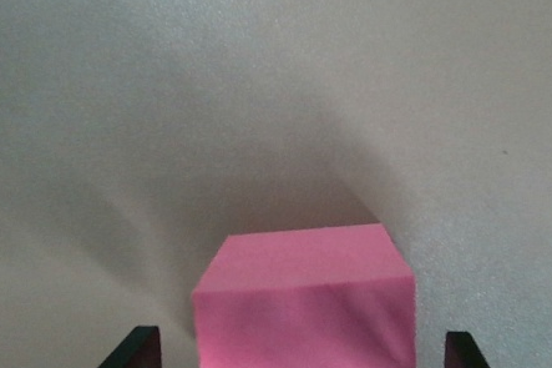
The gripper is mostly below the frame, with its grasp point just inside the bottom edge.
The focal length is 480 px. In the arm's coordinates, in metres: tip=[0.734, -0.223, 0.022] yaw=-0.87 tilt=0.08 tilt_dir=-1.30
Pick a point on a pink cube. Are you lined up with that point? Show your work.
Pink cube: at (305, 347)
Going straight down, the gripper lands at: (303, 355)
Error right in the picture ≈ 0.001 m
Error up in the picture ≈ 0.020 m
Picture right, in the arm's axes = (cos(yaw), sin(yaw)) = (cos(-0.87), sin(-0.87)) = (0.645, -0.764)
Picture up, in the arm's axes = (-sin(yaw), cos(yaw)) = (0.764, 0.645)
Move = error right · picture right + error up · picture up = 0.001 · (0.645, -0.764) + 0.020 · (0.764, 0.645) = (0.016, 0.012) m
Target = tip + move = (0.734, -0.223) + (0.016, 0.012) = (0.750, -0.211) m
Distance to move = √(0.016² + 0.012²) = 0.02000 m
Lined up (within 0.02 m)? 0.02000 ≥ 0.02, so no
